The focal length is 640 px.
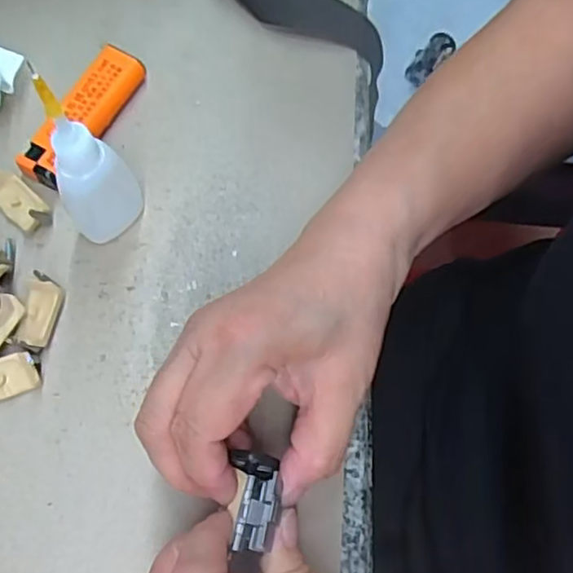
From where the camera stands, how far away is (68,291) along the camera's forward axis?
0.306 metres

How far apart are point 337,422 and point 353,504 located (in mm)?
62

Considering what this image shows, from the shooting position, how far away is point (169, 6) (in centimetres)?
37.4

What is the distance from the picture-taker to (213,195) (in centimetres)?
33.0

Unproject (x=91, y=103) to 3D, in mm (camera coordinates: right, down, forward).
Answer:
(-98, -90, 334)

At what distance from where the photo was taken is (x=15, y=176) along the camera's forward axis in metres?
0.319

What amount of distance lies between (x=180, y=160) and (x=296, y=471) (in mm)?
177

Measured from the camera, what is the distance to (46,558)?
0.259 metres

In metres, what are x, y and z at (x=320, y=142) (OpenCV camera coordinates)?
(0.018, -0.073, 0.346)

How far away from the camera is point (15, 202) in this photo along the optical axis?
0.317m

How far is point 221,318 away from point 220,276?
0.300 ft

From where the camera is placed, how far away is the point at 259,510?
0.232 meters

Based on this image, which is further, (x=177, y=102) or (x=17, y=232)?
(x=177, y=102)

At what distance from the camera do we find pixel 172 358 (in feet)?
0.745

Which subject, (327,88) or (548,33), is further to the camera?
(327,88)

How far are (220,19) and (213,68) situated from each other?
3.1cm

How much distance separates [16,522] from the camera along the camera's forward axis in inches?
10.40

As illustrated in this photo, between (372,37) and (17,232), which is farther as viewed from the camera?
(372,37)

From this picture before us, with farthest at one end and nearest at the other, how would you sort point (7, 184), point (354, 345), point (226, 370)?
point (7, 184)
point (354, 345)
point (226, 370)

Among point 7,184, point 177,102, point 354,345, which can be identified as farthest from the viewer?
point 177,102

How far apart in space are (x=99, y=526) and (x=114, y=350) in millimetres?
80

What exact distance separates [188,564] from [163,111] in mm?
238

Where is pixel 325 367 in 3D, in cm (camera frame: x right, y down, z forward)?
(1.4, 3.0, 23.3)
